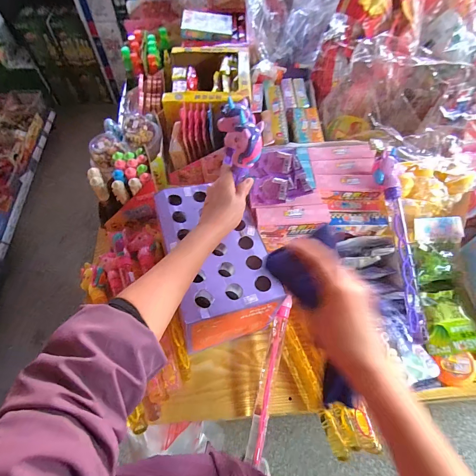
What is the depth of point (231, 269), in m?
0.501
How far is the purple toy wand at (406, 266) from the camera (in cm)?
55.5
